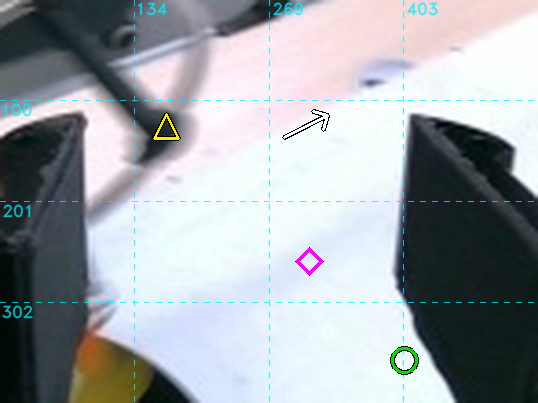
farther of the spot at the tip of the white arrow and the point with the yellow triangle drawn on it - The spot at the tip of the white arrow
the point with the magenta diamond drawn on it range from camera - 34.5 centimetres
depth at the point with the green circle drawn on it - 32.7 centimetres
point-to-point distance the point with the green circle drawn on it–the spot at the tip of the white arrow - 13.3 centimetres
